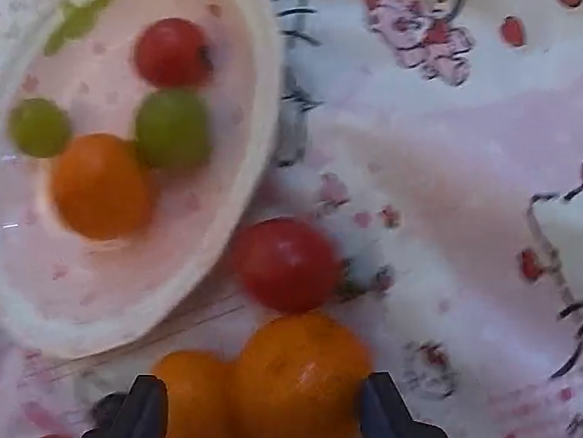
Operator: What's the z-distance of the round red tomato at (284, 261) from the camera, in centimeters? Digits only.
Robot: 13.8
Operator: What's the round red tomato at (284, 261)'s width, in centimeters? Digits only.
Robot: 2.9
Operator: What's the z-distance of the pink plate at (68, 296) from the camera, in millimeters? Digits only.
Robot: 210
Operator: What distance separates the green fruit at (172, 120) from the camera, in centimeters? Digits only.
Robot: 16.9
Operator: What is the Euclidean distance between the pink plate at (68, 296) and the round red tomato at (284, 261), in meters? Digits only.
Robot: 0.121
